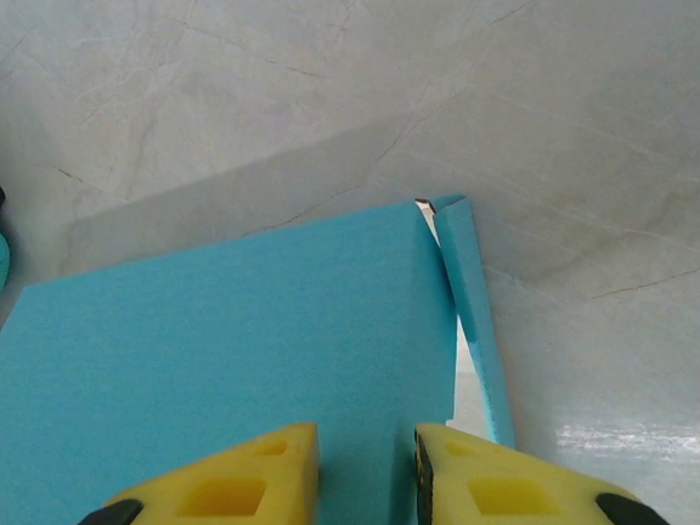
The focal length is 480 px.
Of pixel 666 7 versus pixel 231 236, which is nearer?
pixel 666 7

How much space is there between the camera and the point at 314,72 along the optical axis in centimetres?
14.8

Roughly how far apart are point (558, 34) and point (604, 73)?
0.014 meters

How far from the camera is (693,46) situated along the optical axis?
4.00 inches

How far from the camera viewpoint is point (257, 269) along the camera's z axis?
13.9cm

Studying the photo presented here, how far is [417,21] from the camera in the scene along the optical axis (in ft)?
0.422

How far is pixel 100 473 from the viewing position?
130mm

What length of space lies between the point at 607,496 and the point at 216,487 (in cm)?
5.5

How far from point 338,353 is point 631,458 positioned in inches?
3.59

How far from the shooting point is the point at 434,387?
0.114m

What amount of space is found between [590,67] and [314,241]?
8.1 cm

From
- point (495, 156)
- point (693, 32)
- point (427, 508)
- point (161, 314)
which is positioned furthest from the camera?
point (161, 314)

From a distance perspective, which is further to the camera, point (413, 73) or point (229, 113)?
point (229, 113)

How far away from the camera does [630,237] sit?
0.384ft

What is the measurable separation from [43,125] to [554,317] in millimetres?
233

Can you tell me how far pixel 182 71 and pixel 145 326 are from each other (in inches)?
3.62

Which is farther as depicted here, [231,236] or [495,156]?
[231,236]

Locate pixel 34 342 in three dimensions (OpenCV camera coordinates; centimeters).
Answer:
(-11.7, 3.0, 17.8)

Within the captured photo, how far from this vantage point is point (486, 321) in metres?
0.135

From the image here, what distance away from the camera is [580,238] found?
0.403ft

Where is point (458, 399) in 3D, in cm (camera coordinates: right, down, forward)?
(3.5, 4.4, 15.2)

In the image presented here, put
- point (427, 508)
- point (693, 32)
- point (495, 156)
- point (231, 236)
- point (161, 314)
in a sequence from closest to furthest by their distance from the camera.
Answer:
point (427, 508)
point (693, 32)
point (495, 156)
point (161, 314)
point (231, 236)

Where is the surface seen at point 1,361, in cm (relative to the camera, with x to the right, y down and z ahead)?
(-13.2, 3.8, 18.2)
